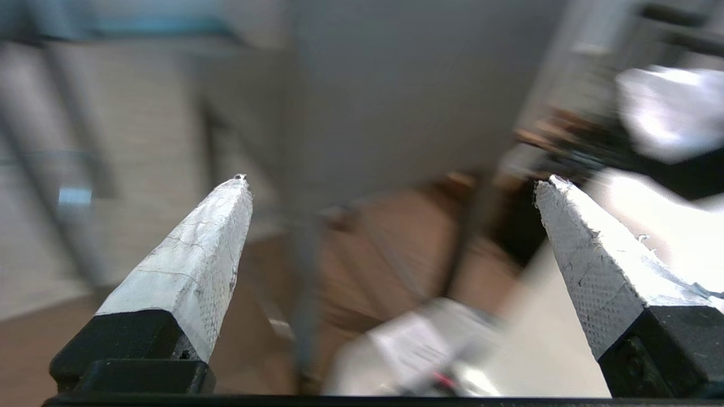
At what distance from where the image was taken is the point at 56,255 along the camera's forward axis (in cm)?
90.9

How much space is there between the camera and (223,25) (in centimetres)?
223.8

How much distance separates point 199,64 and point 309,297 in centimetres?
41.0

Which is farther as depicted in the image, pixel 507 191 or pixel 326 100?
pixel 507 191

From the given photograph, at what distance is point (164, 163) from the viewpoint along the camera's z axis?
1251 millimetres

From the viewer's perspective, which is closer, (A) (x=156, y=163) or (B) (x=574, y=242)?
(B) (x=574, y=242)

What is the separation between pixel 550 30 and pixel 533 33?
3.1 cm

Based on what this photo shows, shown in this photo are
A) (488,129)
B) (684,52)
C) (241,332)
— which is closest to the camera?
(488,129)

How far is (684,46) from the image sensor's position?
1.32 metres

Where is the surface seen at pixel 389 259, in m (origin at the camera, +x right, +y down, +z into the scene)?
(0.078, 0.149, 1.086)

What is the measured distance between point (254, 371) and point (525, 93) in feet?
2.41

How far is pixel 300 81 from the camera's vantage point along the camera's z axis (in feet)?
0.95

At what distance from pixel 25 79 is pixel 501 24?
1.96 m

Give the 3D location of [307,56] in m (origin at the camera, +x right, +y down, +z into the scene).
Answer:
(-0.042, -0.116, 0.278)

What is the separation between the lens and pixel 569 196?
0.11m

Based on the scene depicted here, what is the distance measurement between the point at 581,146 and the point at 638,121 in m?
0.24

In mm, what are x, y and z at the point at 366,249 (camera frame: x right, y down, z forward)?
(11, 122, 1098)

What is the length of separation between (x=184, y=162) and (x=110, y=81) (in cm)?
74.2

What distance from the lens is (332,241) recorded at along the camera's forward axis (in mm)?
1111

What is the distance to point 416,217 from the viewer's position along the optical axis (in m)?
1.25

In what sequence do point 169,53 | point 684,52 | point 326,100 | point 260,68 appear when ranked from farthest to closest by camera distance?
point 169,53, point 684,52, point 260,68, point 326,100

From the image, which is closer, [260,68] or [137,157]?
[260,68]

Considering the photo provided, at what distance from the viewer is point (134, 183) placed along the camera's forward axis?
1151 millimetres
